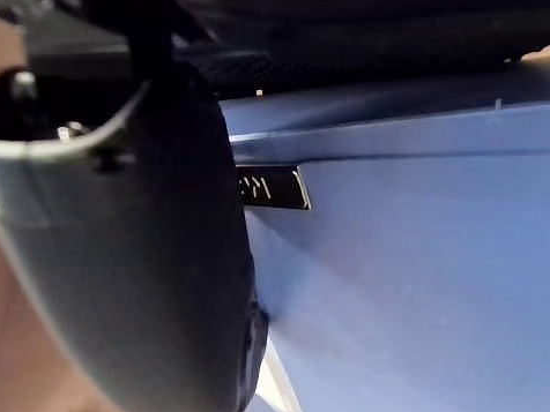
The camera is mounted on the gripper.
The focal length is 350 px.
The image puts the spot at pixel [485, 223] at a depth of 6.1 cm.
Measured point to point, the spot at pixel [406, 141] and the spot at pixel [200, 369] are 6.4 cm apart.
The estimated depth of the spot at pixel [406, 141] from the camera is 6.2 cm.
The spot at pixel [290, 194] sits 8.8 cm from the camera.
